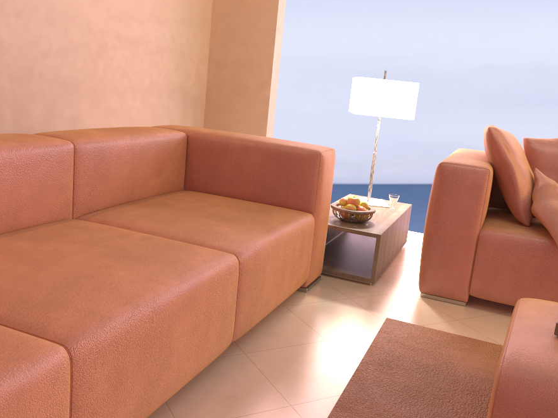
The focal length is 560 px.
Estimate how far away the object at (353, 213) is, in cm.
295.0
